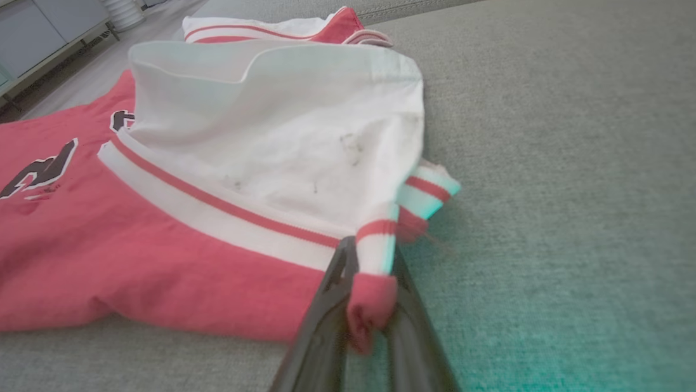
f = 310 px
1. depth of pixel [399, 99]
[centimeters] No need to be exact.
14 centimeters
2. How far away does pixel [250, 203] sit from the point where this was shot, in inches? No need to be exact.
4 inches
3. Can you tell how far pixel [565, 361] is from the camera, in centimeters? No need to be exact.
7 centimeters
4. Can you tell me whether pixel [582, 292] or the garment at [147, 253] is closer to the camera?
Pixel [582, 292]
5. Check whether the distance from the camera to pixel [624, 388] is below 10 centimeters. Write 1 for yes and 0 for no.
1
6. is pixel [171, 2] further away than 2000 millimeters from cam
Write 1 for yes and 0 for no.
1
